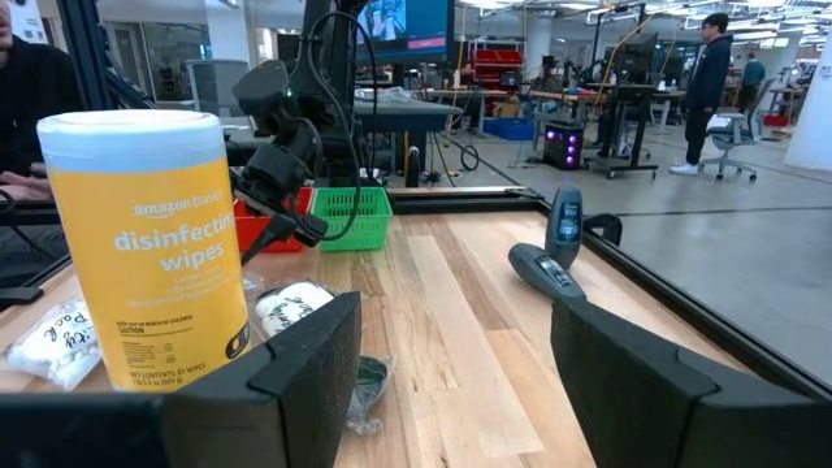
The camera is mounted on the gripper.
Q: in the end effector's frame, how should the end effector translate to align with the white packet at (x=53, y=352)? Reply in plain English. -> Needs 30.4 cm left and 15.1 cm down to point at the white packet at (x=53, y=352).
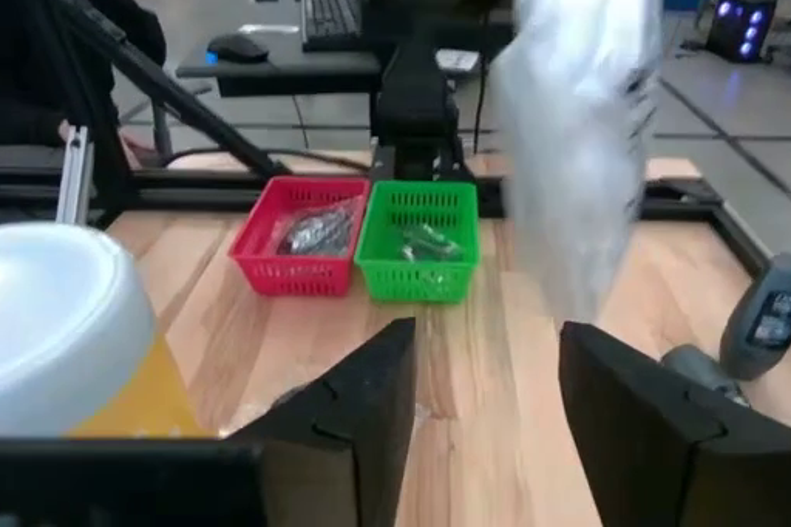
Q: in the end effector's frame, how should the end effector translate to align with the wrapper at (x=575, y=65)? Reply in plain English. -> Needs 1.8 cm right and 5.5 cm up to point at the wrapper at (x=575, y=65).
